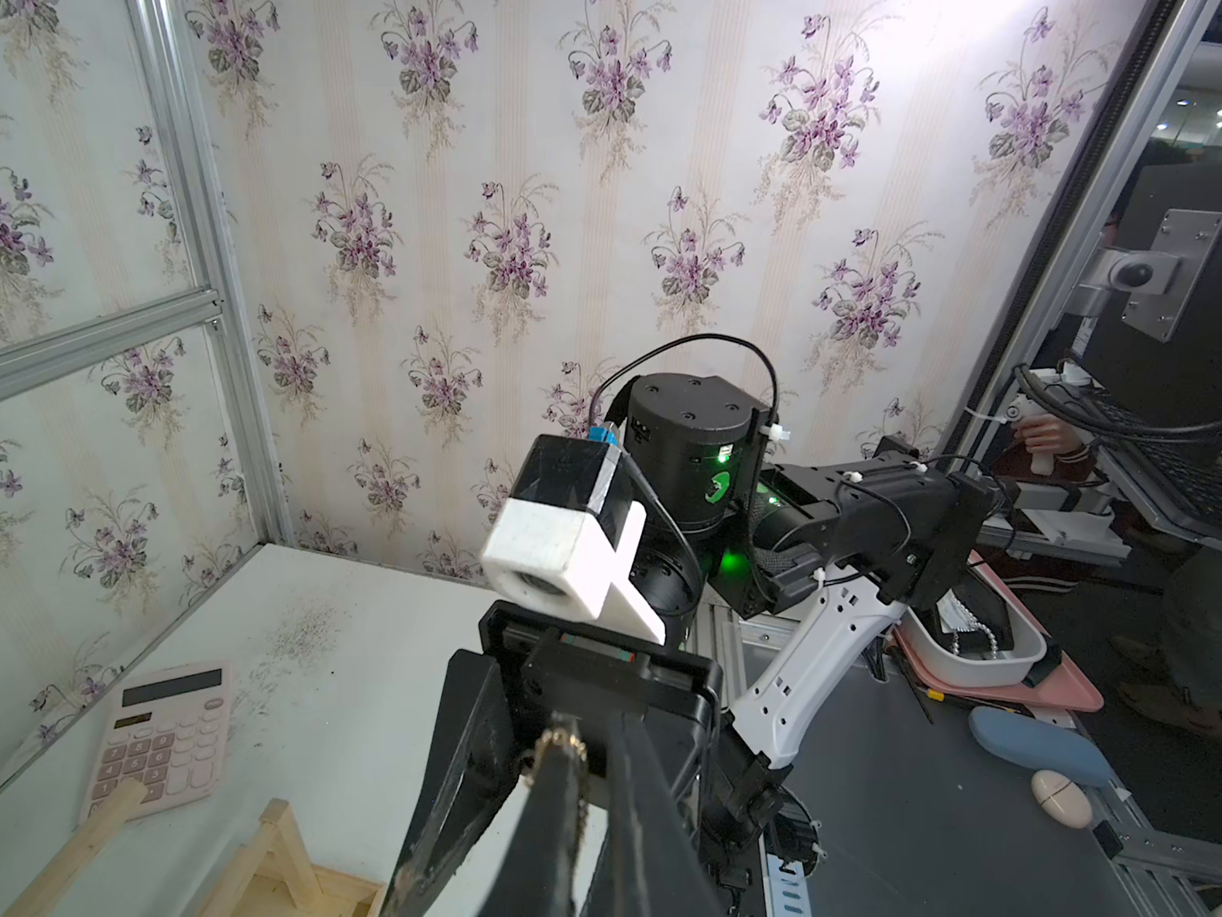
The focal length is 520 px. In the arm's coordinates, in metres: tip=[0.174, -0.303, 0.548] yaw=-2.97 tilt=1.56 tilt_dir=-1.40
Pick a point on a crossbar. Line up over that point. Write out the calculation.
Crossbar: at (84, 832)
Going straight down, the gripper lands: below the image
Offset right in the image ~ -0.284 m
Offset up in the image ~ 0.118 m
Image right, in the arm's axes = (cos(yaw), sin(yaw)) = (cos(-2.97), sin(-2.97)) = (-0.985, -0.171)
Image up, in the arm's axes = (-sin(yaw), cos(yaw)) = (0.171, -0.985)
Move = offset right * image right + offset up * image up = -0.284 * (-0.985, -0.171) + 0.118 * (0.171, -0.985) = (0.300, -0.068) m
Target = tip + move = (0.174, -0.303) + (0.300, -0.068) = (0.474, -0.371) m
Distance to move = sqrt(0.300**2 + (-0.068)**2) = 0.308 m
Already lined up (within 0.02 m)? 0.308 >= 0.02, so no
